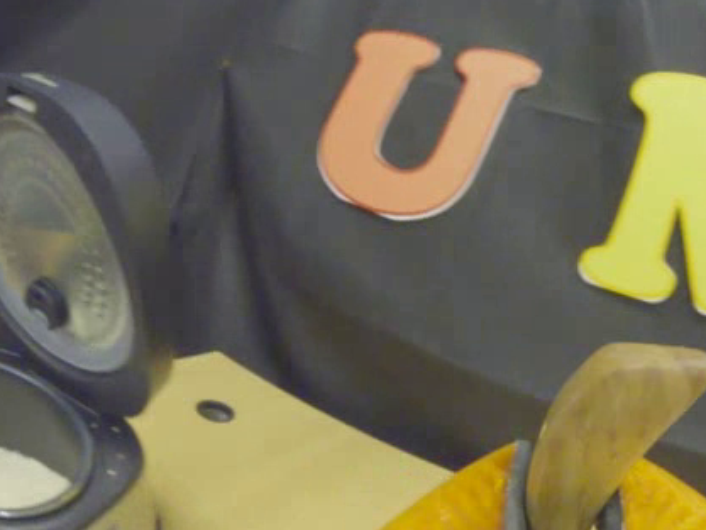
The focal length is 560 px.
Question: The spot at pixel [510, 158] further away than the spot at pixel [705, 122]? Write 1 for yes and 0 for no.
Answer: 1

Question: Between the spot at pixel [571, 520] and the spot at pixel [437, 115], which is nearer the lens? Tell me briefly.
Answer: The spot at pixel [571, 520].

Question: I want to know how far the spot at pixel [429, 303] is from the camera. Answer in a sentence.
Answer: I'd say 72.0 centimetres.

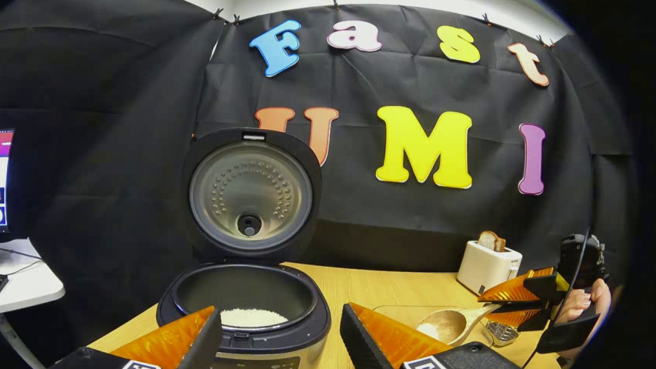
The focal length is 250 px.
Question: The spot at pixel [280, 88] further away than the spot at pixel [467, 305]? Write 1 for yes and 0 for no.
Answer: 1

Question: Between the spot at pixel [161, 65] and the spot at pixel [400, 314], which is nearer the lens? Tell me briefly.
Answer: The spot at pixel [400, 314].

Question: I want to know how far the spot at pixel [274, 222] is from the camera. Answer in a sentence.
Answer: I'd say 40.0 centimetres.

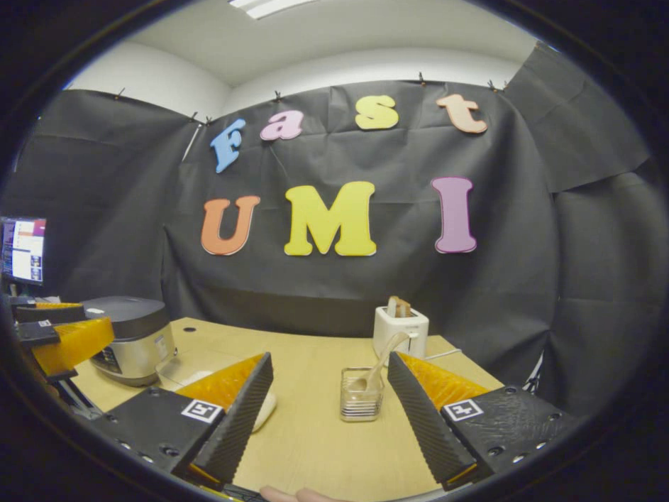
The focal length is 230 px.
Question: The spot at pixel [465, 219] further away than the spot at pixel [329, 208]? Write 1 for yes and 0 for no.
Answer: 0

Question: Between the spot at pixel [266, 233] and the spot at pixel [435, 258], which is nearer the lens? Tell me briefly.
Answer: The spot at pixel [435, 258].

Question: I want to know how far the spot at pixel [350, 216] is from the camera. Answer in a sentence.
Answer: I'd say 83.3 centimetres.

